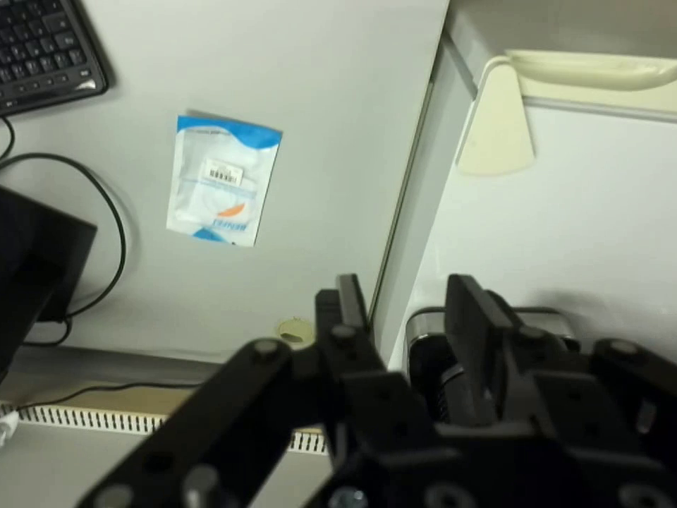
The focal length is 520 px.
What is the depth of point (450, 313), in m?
0.17
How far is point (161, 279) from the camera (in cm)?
87.1
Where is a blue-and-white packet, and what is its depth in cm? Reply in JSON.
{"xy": [223, 186], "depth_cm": 75.8}
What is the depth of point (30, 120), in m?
0.73
